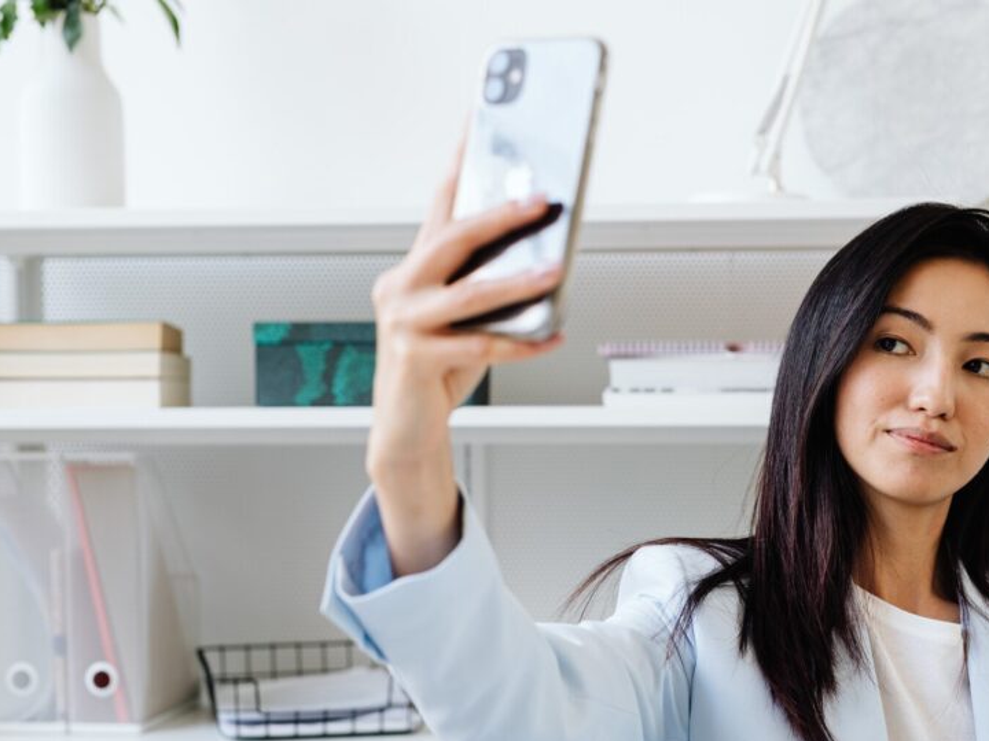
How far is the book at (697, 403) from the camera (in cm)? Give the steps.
Endpoints: (601, 402), (771, 405)
True span ~ 21.0 cm
Span in the image = sqrt((771 - 601)**2 + (405 - 402)**2) = 170 px
Focal length ~ 1350 px
Distance from the camera = focal length * true span / span in the image = 1350 * 21.0 / 170 = 166.8 cm
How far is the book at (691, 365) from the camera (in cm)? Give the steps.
Endpoints: (606, 368), (779, 366)
True span ~ 21.6 cm
Span in the image = sqrt((779 - 606)**2 + (368 - 366)**2) = 173 px
Distance from the camera = focal length * true span / span in the image = 1350 * 21.6 / 173 = 168.6 cm
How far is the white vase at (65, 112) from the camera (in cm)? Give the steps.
Endpoints: (86, 14), (92, 209)
True span ~ 26.1 cm
Span in the image = sqrt((92 - 86)**2 + (209 - 14)**2) = 195 px
Distance from the camera = focal length * true span / span in the image = 1350 * 26.1 / 195 = 180.7 cm
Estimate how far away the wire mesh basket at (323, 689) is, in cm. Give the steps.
Endpoints: (204, 694), (399, 685)
True span ~ 27.5 cm
Span in the image = sqrt((399 - 204)**2 + (694 - 685)**2) = 195 px
Distance from the camera = focal length * true span / span in the image = 1350 * 27.5 / 195 = 190.4 cm
